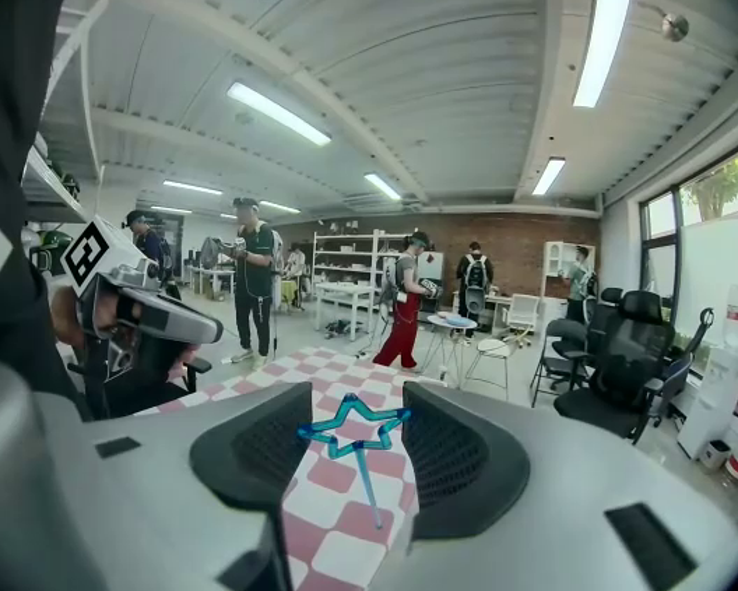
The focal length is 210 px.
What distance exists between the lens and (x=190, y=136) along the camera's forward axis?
1907mm

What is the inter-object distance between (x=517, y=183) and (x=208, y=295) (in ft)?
23.072

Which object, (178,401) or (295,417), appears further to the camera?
(178,401)

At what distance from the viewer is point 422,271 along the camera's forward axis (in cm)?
437.1

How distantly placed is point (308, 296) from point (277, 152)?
3.162 metres

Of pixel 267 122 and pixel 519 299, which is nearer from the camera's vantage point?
pixel 267 122

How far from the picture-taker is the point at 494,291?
13.297ft

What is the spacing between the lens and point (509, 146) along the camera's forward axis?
215.1 centimetres

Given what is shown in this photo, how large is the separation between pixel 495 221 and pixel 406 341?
11.750ft

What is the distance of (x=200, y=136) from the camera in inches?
78.66

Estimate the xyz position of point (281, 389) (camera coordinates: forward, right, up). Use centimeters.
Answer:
(8.7, -3.9, -4.3)

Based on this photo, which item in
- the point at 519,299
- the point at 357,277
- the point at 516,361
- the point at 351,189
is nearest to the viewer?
the point at 516,361

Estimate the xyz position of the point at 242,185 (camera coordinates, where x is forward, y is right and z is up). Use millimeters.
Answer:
(3908, -2841, 2467)

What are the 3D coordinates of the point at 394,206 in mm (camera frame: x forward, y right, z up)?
(4787, 638, 2142)

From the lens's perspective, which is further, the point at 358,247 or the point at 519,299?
the point at 358,247

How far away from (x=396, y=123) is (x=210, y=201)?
4625mm

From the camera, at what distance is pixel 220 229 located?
445.3cm

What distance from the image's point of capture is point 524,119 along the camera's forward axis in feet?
5.156

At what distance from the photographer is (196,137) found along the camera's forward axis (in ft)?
6.481

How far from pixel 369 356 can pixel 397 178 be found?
328.8cm

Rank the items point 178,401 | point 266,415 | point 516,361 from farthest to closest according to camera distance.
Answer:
point 516,361
point 178,401
point 266,415

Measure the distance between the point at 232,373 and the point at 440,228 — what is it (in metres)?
4.688

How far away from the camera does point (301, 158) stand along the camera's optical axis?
120.77 inches
